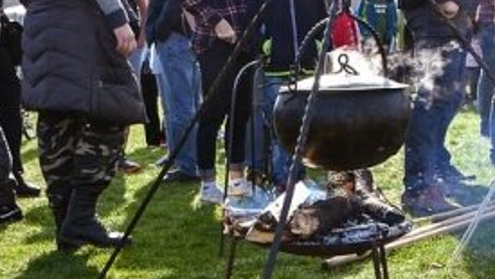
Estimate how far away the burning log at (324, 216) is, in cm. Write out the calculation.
Endpoints: (286, 228), (354, 209)
True size: about 31.8 cm
Apparent size = sqrt((354 - 286)^2 + (228 - 209)^2) = 71 px
Focal length: about 880 px
Depth = focal length * true size / apparent size = 880 * 31.8 / 71 = 394.1 cm
